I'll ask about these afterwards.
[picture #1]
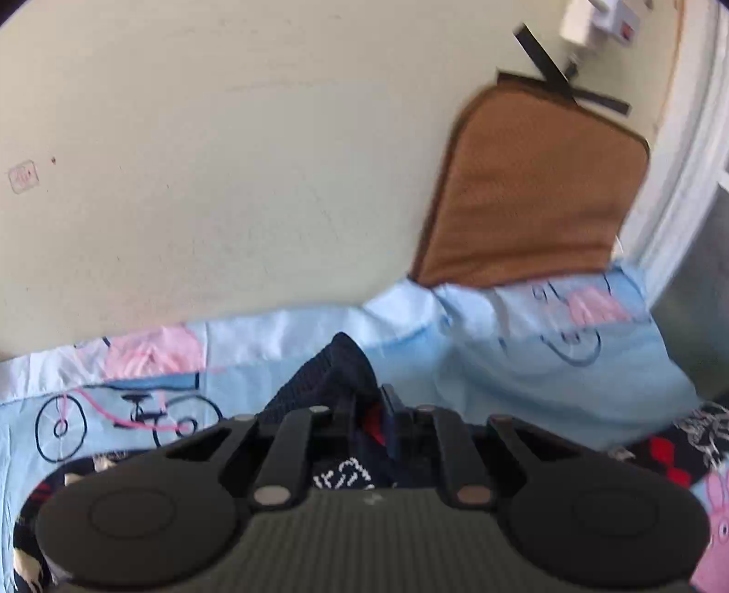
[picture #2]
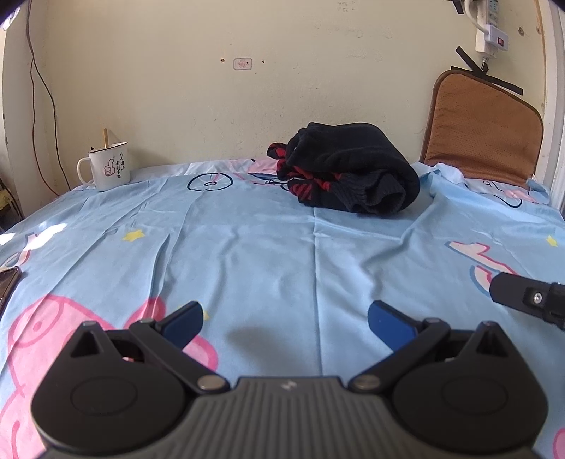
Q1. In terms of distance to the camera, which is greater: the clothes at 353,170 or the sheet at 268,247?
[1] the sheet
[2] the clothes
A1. [2] the clothes

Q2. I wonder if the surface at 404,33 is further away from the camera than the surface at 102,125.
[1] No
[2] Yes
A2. [1] No

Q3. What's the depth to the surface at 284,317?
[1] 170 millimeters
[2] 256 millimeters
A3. [1] 170 millimeters

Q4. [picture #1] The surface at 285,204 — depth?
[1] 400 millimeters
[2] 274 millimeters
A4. [2] 274 millimeters

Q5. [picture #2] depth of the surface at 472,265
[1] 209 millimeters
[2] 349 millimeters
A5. [1] 209 millimeters

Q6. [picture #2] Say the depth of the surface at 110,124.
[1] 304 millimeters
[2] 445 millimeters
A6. [2] 445 millimeters

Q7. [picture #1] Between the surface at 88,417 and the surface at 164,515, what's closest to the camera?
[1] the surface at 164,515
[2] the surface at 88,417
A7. [1] the surface at 164,515

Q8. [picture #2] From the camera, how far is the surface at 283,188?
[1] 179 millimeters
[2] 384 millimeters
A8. [2] 384 millimeters

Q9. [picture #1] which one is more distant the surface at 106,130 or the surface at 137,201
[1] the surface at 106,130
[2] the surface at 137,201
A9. [2] the surface at 137,201

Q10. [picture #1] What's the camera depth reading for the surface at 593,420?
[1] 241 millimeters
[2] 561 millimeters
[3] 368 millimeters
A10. [1] 241 millimeters

